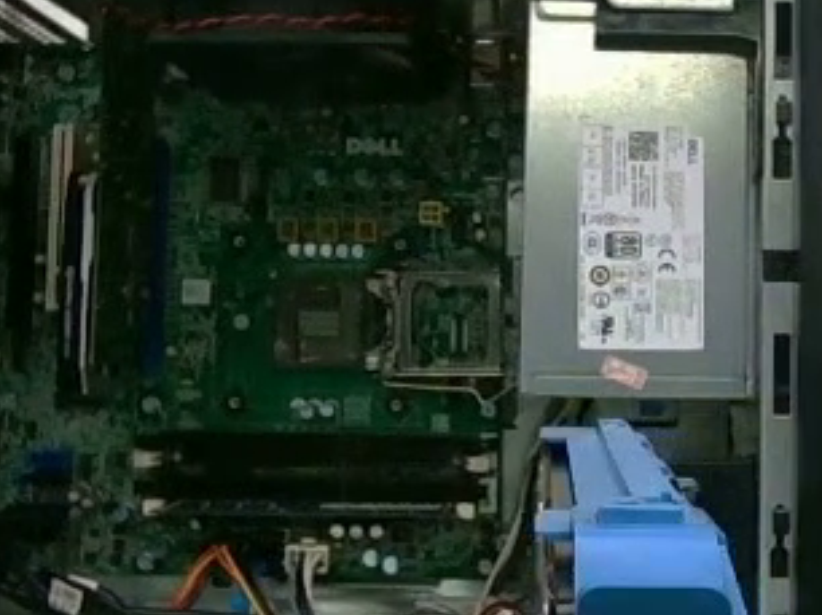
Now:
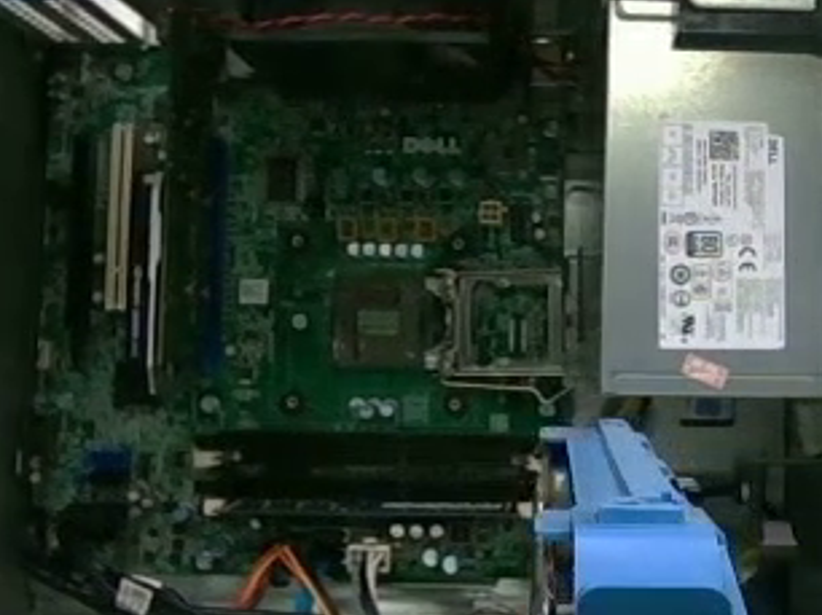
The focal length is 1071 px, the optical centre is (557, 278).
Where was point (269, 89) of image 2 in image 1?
[207, 91]
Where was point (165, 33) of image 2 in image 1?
[98, 34]
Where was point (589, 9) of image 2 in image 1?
[521, 10]
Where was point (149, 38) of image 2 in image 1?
[86, 40]
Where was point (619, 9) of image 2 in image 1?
[539, 10]
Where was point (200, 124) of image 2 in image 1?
[137, 125]
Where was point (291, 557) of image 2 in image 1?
[228, 557]
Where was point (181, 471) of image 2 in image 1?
[122, 471]
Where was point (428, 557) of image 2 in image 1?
[368, 557]
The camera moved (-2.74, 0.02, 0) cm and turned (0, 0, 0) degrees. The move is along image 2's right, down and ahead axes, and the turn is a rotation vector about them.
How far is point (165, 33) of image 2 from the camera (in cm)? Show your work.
Same point in image 1: (98, 34)
Lens distortion: small
With the camera's turn undone = (98, 34) rotated by (0, 0, 0) degrees = (98, 34)
Shift in x = 98 − 165 = -67 px
Pixels from centre = 98 − 557 = -459 px
Depth = (focal length × move right − pixels from centre × move ahead) / shift = (1071 × (-2.74) − (-459) × 0) / (-67) = (-2934.54 − 0) / (-67) = -2934.54 / (-67) = 43.8 cm
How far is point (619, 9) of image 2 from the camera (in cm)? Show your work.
Same point in image 1: (539, 10)
Lens distortion: small
With the camera's turn undone = (539, 10) rotated by (0, 0, 0) degrees = (539, 10)
Shift in x = 539 − 619 = -80 px
Pixels from centre = 539 − 557 = -18 px
Depth = (focal length × move right − pixels from centre × move ahead) / shift = (1071 × (-2.74) − (-18) × 0) / (-80) = (-2934.54 − 0) / (-80) = -2934.54 / (-80) = 36.7 cm
